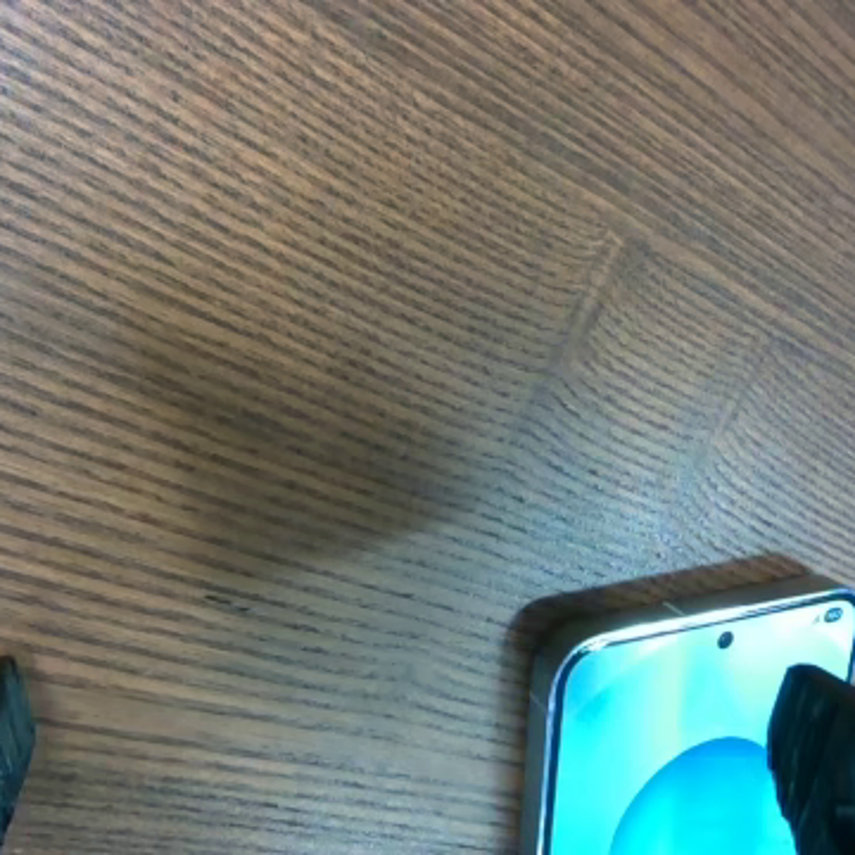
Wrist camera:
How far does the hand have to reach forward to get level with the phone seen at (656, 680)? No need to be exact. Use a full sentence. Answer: The along-axis distance from the fingertips to the phone seen at (656, 680) works out to 1 inch.
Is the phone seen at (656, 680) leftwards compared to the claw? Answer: no
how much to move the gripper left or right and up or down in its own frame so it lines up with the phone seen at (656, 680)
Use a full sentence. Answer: To center the phone seen at (656, 680) on the tool axis, the gripper moves 4.2 cm to the right and 2.3 cm down.
